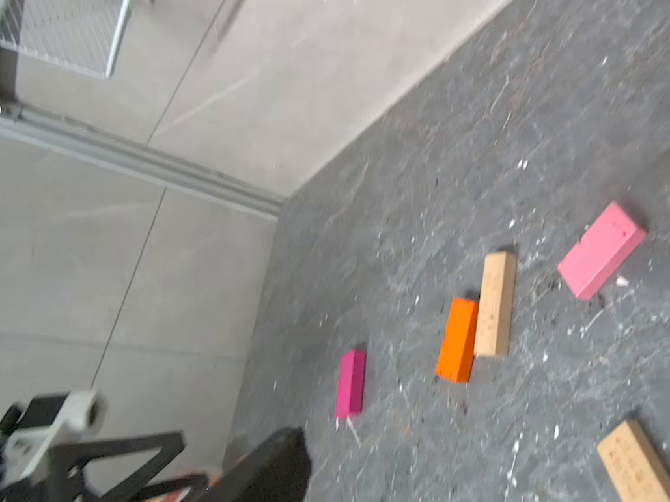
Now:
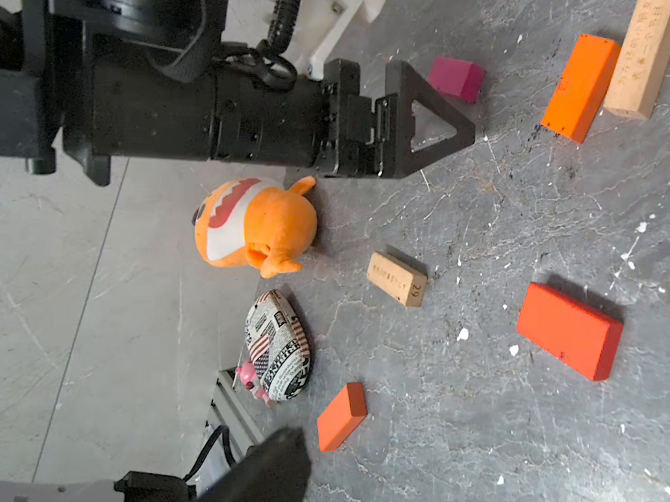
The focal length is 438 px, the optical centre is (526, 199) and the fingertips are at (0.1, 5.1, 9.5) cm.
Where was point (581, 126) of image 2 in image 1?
[463, 370]
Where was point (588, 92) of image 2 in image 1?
[464, 342]
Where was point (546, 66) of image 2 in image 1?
[437, 321]
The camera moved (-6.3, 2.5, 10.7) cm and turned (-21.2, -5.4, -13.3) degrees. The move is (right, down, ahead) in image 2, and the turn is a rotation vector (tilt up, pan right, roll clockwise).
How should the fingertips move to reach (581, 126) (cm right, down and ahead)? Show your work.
Same point in image 1: (463, 370)
Lens distortion: small
Without the rotation = (463, 370) rotated by (21.2, 5.4, 13.3) degrees = (491, 188)
Disparity in x = 491 - 581 = -90 px
Pixels from centre = 491 - 526 = -35 px
Depth = (focal length · move right - pixels from centre · move ahead) / disparity = (438 · (-6.3) - (-35) · 10.7) / (-90) = (-2759.4 - (-374.5)) / (-90) = -2384.9 / (-90) = 26.5 cm
Right of the camera ≈ 3.4 cm
Down from the camera ≈ -4.1 cm
Offset = (right, down, depth) - fingertips = (3.4, -4.1, 26.5) - (0.1, 5.1, 9.5) = (3.3, -9.2, 17.0) cm
Is that point where the fingertips would close? no
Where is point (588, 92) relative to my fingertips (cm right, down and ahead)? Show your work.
Same point in image 1: (464, 342)
Lens distortion: small
Without the rotation = (464, 342) rotated by (21.2, 5.4, 13.3) degrees = (496, 164)
Disparity in x = 496 - 588 = -92 px
Pixels from centre = 496 - 526 = -30 px
Depth = (focal length · move right - pixels from centre · move ahead) / disparity = (438 · (-6.3) - (-30) · 10.7) / (-92) = (-2759.4 - (-321)) / (-92) = -2438.4 / (-92) = 26.5 cm
Right of the camera ≈ 3.8 cm
Down from the camera ≈ -6.0 cm
Offset = (right, down, depth) - fingertips = (3.8, -6.0, 26.5) - (0.1, 5.1, 9.5) = (3.7, -11.1, 17.0) cm
Is that point where the fingertips would close? no
